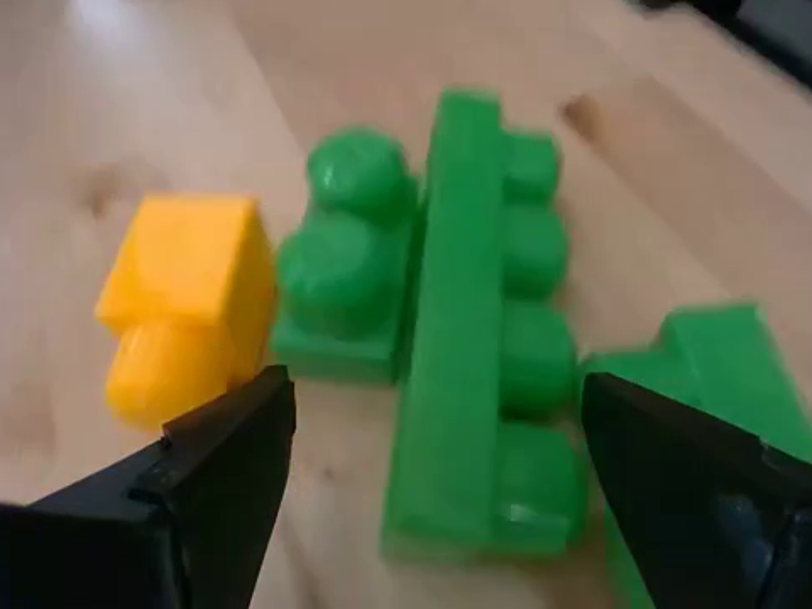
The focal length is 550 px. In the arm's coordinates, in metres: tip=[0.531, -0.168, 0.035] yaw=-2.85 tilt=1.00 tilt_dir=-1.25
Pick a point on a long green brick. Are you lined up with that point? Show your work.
Long green brick: pixel (477, 339)
Spot straight below the gripper: (443, 405)
Offset right in the image ≈ 0.007 m
Offset up in the image ≈ 0.014 m
Image right, in the arm's axes = (cos(yaw), sin(yaw)) = (cos(-2.85), sin(-2.85)) = (-0.958, -0.287)
Image up, in the arm's axes = (-sin(yaw), cos(yaw)) = (0.287, -0.958)
Move = offset right × image right + offset up × image up = 0.007 × (-0.958, -0.287) + 0.014 × (0.287, -0.958) = (-0.003, -0.015) m
Goal = tip + move = (0.531, -0.168) + (-0.003, -0.015) = (0.528, -0.183) m
Length of the move = √((-0.003)² + (-0.015)²) = 0.015 m
Lined up (within 0.02 m)? 0.015 < 0.02, so yes
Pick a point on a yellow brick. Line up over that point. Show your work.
Yellow brick: pixel (180, 296)
Spot straight below the gripper: (443, 405)
Offset right in the image ≈ -0.059 m
Offset up in the image ≈ 0.026 m
Image right, in the arm's axes = (cos(yaw), sin(yaw)) = (cos(-2.85), sin(-2.85)) = (-0.958, -0.287)
Image up, in the arm's axes = (-sin(yaw), cos(yaw)) = (0.287, -0.958)
Move = offset right × image right + offset up × image up = -0.059 × (-0.958, -0.287) + 0.026 × (0.287, -0.958) = (0.064, -0.008) m
Goal = tip + move = (0.531, -0.168) + (0.064, -0.008) = (0.595, -0.176) m
Length of the move = √(0.064² + (-0.008)²) = 0.064 m
Already lined up (within 0.02 m)? 0.064 ≥ 0.02, so no
